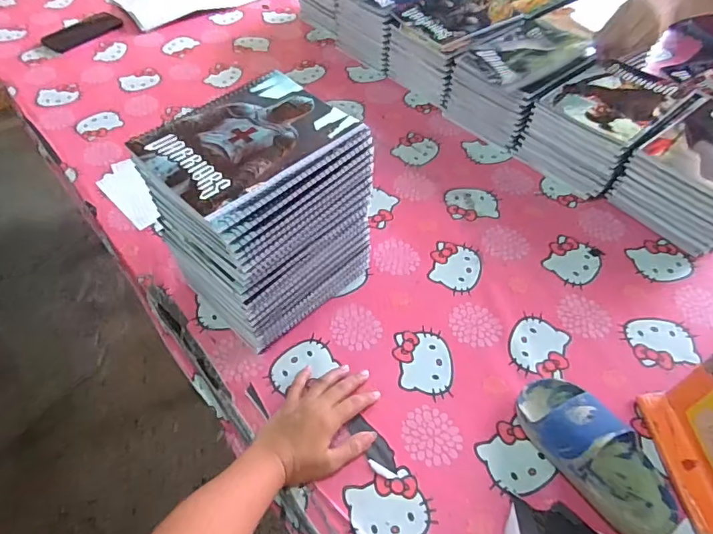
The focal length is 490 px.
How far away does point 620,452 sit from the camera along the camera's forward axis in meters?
0.520

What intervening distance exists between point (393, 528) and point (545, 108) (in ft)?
2.071

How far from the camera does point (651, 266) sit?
69.5cm

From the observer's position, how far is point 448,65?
86.0 cm

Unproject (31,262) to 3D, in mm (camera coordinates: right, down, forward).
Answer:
(-1140, -15, 1729)

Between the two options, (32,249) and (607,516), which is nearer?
(607,516)

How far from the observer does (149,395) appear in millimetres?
1474

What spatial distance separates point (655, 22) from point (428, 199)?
414mm

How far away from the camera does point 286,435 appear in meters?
0.498

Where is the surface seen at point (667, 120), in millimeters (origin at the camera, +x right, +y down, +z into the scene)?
(458, -215, 726)

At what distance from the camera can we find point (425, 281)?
68.3 centimetres

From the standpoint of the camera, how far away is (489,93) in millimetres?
813

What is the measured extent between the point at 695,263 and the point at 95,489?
4.755ft

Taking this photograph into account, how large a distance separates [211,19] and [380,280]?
0.839 m

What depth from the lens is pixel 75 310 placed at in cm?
168.1

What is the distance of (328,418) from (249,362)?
5.56 inches

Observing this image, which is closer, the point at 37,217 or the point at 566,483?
the point at 566,483

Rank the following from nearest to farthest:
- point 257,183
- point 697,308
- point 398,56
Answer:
point 257,183, point 697,308, point 398,56

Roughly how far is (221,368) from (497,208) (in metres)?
0.469

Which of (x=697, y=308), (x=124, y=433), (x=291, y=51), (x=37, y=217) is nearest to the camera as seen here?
(x=697, y=308)

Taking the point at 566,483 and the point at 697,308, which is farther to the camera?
the point at 697,308

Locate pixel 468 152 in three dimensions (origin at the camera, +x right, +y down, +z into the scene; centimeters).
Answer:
(19.4, -19.8, 85.3)

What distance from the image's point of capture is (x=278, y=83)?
0.569 metres
